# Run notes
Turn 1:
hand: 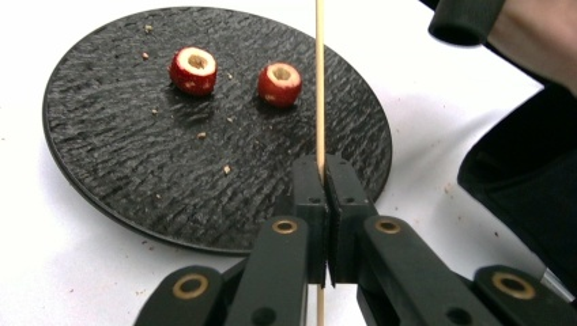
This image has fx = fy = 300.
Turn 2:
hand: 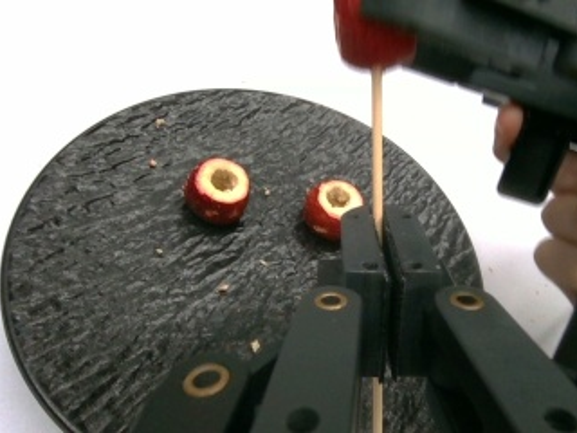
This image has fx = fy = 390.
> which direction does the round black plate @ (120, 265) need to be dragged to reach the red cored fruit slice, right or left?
Right.
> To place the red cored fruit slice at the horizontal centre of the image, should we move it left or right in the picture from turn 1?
Right.
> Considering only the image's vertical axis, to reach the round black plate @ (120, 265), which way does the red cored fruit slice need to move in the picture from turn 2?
Down.
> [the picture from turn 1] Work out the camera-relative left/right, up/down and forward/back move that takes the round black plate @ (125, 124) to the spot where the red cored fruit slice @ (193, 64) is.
Right: 3 centimeters, up: 4 centimeters, forward: 3 centimeters.
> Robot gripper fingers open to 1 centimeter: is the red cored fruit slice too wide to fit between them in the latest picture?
Yep.
